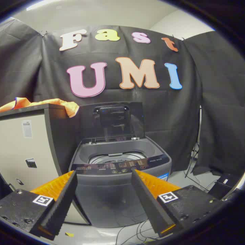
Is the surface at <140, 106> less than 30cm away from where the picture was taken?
No.
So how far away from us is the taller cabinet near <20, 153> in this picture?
About 25.2cm.
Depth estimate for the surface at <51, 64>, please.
About 67.7cm.
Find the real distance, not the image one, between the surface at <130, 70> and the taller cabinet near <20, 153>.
About 87.7cm.
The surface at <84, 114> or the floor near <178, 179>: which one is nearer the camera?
The surface at <84, 114>.
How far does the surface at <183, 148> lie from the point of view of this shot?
About 98.5cm.
